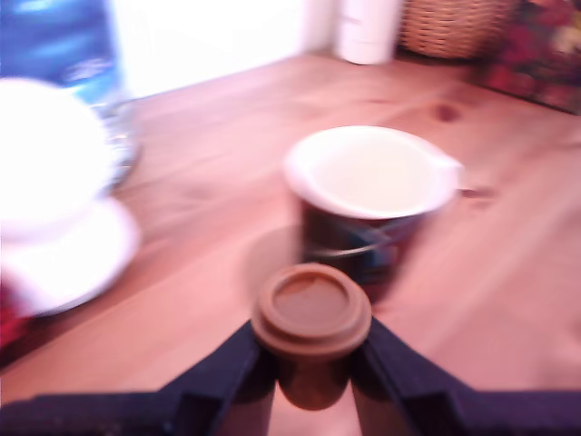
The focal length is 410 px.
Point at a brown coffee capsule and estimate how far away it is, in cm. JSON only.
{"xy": [311, 318], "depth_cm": 9.9}
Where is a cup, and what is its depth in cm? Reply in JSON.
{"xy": [366, 182], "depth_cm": 25.2}
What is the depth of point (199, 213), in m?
0.293
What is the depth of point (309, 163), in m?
0.220
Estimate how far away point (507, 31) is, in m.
0.441
